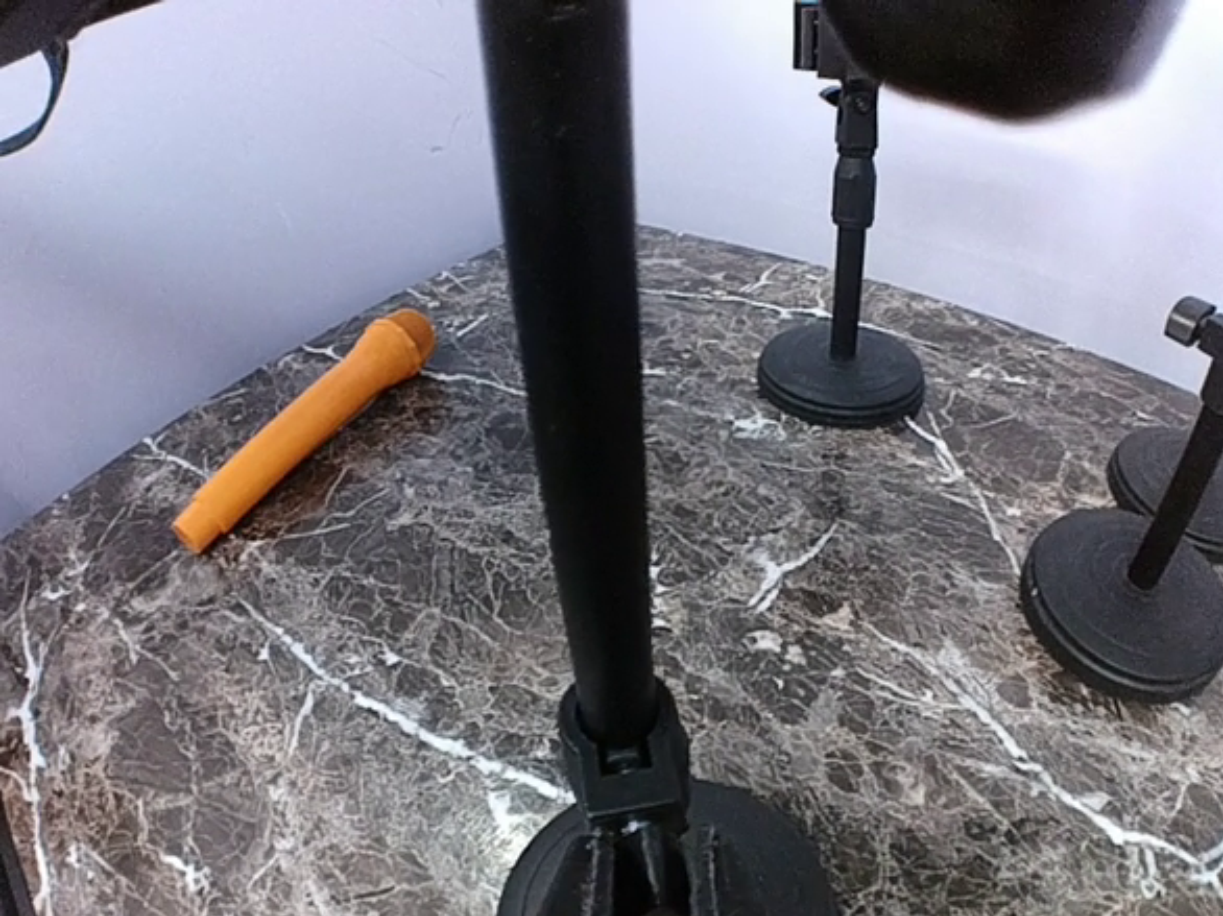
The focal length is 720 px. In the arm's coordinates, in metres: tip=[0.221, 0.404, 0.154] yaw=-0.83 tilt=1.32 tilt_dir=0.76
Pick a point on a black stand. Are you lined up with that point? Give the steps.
Black stand: at (656, 896)
Spot straight below the gripper: (653, 876)
Gap right in the picture ~ 0.000 m
Gap up in the picture ~ -0.003 m
Picture right, in the arm's axes = (cos(yaw), sin(yaw)) = (cos(-0.83), sin(-0.83)) = (0.675, -0.738)
Picture up, in the arm's axes = (-sin(yaw), cos(yaw)) = (0.738, 0.675)
Move = gap right * picture right + gap up * picture up = 0.000 * (0.675, -0.738) + (-0.003) * (0.738, 0.675) = (-0.002, -0.002) m
Target = tip + move = (0.221, 0.404) + (-0.002, -0.002) = (0.219, 0.402) m
Length of the move = sqrt((-0.002)**2 + (-0.002)**2) = 0.003 m
Lined up (within 0.02 m)? 0.003 < 0.02, so yes
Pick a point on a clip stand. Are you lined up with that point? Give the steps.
Clip stand: at (837, 374)
Spot straight below the gripper: (653, 876)
Gap right in the picture ~ 0.107 m
Gap up in the picture ~ 0.337 m
Picture right, in the arm's axes = (cos(yaw), sin(yaw)) = (cos(-0.83), sin(-0.83)) = (0.675, -0.738)
Picture up, in the arm's axes = (-sin(yaw), cos(yaw)) = (0.738, 0.675)
Move = gap right * picture right + gap up * picture up = 0.107 * (0.675, -0.738) + 0.337 * (0.738, 0.675) = (0.321, 0.149) m
Target = tip + move = (0.221, 0.404) + (0.321, 0.149) = (0.542, 0.553) m
Length of the move = sqrt(0.321**2 + 0.149**2) = 0.354 m
Lined up (within 0.02 m)? 0.354 >= 0.02, so no
